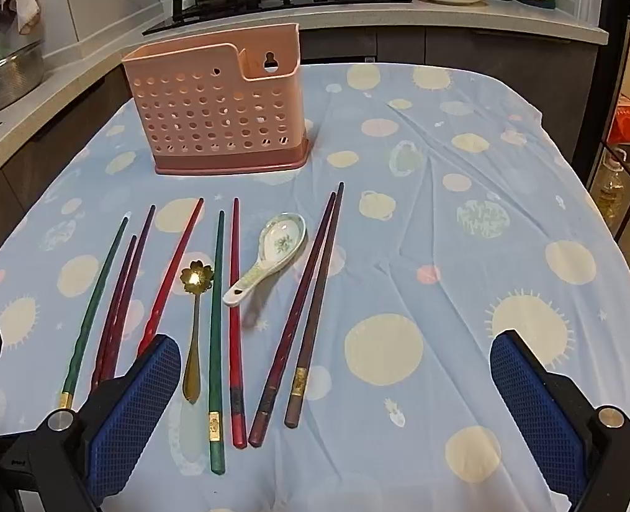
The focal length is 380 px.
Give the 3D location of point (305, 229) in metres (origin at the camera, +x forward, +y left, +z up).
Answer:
(0.324, 0.008, 0.022)

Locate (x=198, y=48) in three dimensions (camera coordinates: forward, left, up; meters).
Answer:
(0.311, 0.112, 0.191)

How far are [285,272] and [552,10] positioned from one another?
3.798 ft

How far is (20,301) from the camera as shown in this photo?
305 millimetres

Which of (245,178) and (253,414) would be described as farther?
(245,178)

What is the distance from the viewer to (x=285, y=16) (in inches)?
30.82

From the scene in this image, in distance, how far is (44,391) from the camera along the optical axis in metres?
0.236

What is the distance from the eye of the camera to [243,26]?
0.803 metres

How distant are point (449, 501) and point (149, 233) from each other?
1.104ft

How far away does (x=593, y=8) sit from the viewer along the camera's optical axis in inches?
27.12

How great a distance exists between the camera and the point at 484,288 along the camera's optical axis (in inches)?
10.74

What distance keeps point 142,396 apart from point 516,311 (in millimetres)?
254

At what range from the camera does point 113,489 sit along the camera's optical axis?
0.067 meters

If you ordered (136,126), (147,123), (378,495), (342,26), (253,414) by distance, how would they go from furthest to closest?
(342,26), (136,126), (147,123), (253,414), (378,495)

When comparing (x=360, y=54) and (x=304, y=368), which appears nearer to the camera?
(x=304, y=368)

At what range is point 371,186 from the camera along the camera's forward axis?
371 mm

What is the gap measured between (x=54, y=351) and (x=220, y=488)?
18.6 cm

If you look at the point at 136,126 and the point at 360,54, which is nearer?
the point at 136,126

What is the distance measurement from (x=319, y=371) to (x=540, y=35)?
38.40 inches

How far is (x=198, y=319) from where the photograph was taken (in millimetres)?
280

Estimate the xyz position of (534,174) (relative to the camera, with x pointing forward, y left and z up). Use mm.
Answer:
(363, -238, 86)

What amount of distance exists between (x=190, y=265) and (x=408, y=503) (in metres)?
0.249

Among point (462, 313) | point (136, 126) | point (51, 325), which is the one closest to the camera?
point (462, 313)
